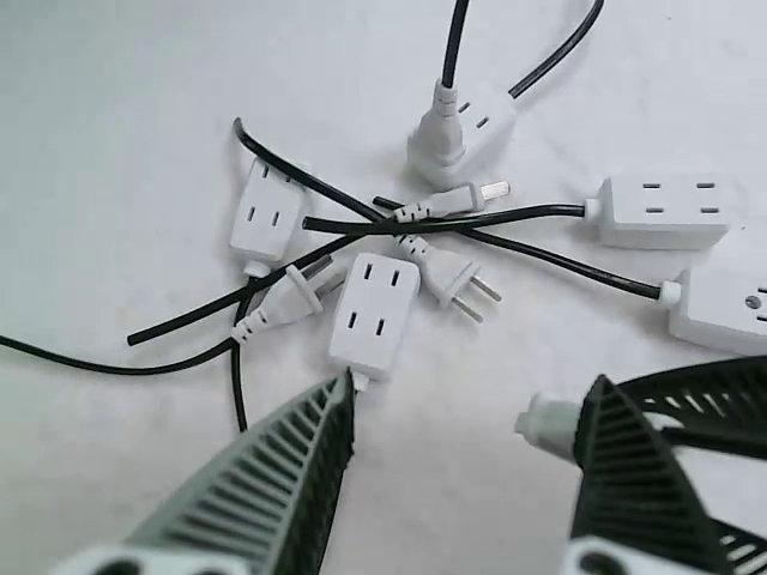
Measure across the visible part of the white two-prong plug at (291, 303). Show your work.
Actual size: about 1.8 cm
Opposite edges: (272, 286), (304, 316)
Size in pixels = sqrt((304 - 272)^2 + (316 - 286)^2) = 44 px
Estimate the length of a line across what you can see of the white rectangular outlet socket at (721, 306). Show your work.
Actual size: about 2.8 cm
Opposite edges: (716, 347), (726, 270)
Size in pixels = sqrt((726 - 716)^2 + (347 - 270)^2) = 78 px
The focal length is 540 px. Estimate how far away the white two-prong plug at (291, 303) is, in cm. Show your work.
Distance from the camera = focal length * actual size / size in pixels = 540 * 1.8 / 44 = 22.1 cm
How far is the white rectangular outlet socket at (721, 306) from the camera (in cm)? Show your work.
Distance from the camera = focal length * actual size / size in pixels = 540 * 2.8 / 78 = 19.4 cm
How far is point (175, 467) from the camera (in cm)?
20.6
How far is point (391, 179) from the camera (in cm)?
22.9
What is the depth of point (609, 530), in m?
0.092
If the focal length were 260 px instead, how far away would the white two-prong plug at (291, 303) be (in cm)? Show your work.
Distance from the camera = focal length * actual size / size in pixels = 260 * 1.8 / 44 = 10.6 cm
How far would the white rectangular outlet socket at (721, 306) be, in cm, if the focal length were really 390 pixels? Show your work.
Distance from the camera = focal length * actual size / size in pixels = 390 * 2.8 / 78 = 14.0 cm
